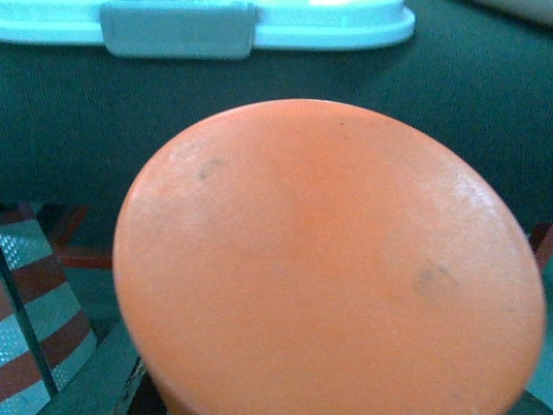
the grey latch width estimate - 0.022 meters.
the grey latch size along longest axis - 0.061 meters.
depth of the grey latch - 0.165 meters.
